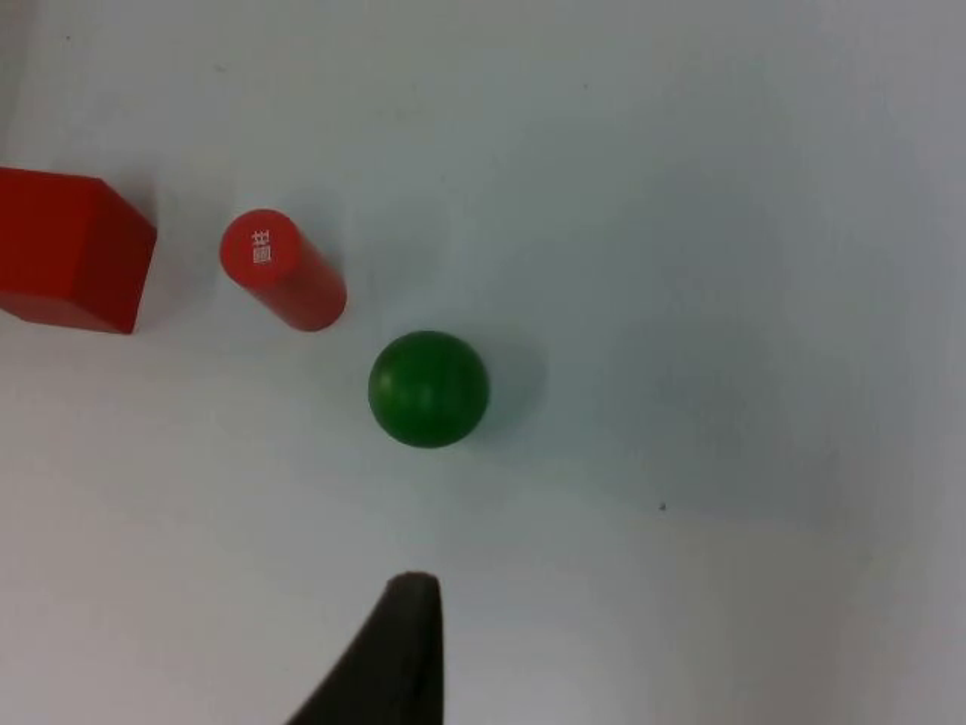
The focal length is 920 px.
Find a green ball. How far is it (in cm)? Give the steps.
Position in the image: (430, 387)
Endpoints: (369, 389), (489, 389)
Apparent size = 489 − 369 = 120 px
Actual size ≈ 4.4 cm
Depth = focal length × actual size ÷ apparent size = 920 × 4.4 ÷ 120 = 33.7 cm
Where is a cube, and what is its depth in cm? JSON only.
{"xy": [68, 249], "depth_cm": 33.7}
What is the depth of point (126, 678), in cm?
34.6
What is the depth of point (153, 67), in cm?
41.0
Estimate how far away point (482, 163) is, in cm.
38.2
